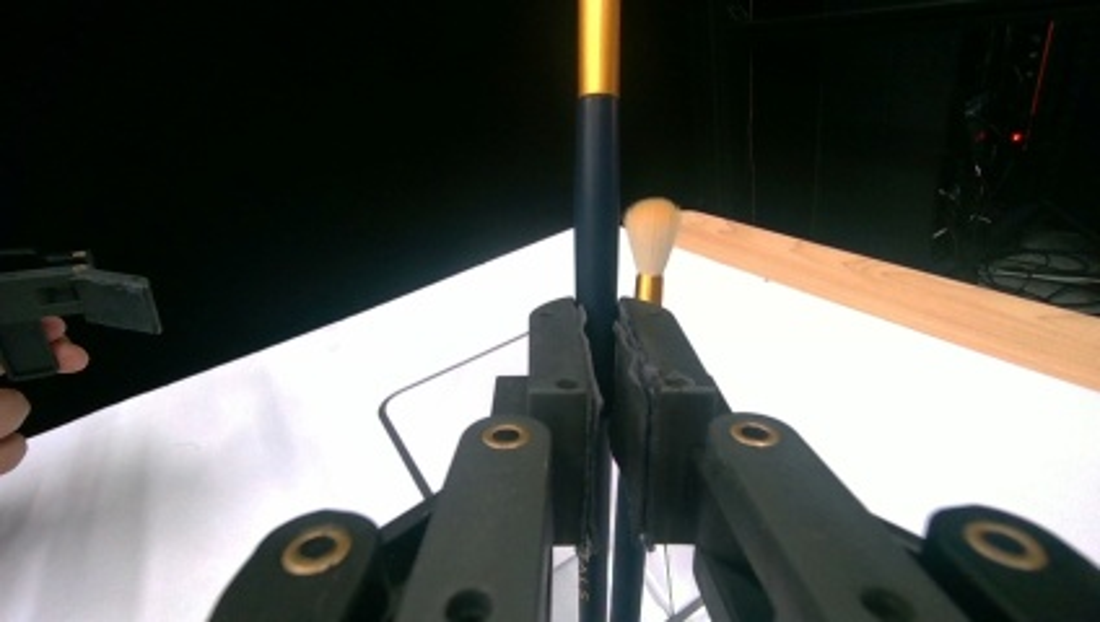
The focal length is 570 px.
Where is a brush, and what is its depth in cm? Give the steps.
Position in the image: (652, 221)
Endpoints: (635, 285), (657, 197)
Size in pixels = sqrt((657 - 635)**2 + (285 - 197)**2) = 91 px
Actual size ~ 2.2 cm
Distance from the camera = focal length * actual size / size in pixels = 570 * 2.2 / 91 = 13.8 cm
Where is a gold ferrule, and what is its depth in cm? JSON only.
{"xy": [600, 71], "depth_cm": 9.0}
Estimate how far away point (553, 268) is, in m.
0.460
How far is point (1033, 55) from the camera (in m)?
1.454
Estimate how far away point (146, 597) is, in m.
0.238
